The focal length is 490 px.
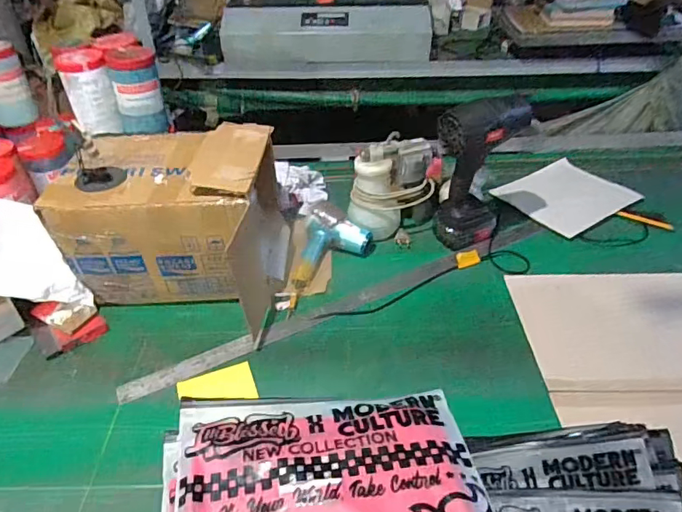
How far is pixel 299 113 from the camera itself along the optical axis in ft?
6.453

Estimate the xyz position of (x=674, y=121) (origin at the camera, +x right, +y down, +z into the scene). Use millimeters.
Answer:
(1147, -463, 1745)

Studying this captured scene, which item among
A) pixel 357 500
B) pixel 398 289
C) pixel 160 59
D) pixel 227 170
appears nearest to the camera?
pixel 357 500

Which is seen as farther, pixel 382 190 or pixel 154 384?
pixel 382 190

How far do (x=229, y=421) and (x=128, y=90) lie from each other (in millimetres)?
841

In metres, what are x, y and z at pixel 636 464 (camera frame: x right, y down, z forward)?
(0.329, 0.233, 0.563)

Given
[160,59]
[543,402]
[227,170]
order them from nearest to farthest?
1. [543,402]
2. [227,170]
3. [160,59]

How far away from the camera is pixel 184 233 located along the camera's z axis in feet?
2.599

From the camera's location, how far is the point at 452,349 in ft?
2.682

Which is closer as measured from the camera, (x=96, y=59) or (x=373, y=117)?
(x=96, y=59)

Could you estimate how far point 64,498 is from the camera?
63.5cm

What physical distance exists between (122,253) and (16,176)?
1.365 feet

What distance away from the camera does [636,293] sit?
896mm

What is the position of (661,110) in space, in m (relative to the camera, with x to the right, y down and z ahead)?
(1.101, -0.501, 1.744)

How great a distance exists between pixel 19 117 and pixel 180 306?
671mm

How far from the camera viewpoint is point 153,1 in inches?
79.12

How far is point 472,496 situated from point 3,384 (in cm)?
76.7

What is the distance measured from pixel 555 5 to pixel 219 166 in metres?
1.479

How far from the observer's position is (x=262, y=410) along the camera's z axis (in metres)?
0.456

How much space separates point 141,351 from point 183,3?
1.946 m

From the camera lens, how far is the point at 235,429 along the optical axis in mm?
432

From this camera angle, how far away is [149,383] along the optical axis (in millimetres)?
776

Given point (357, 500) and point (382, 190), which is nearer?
point (357, 500)
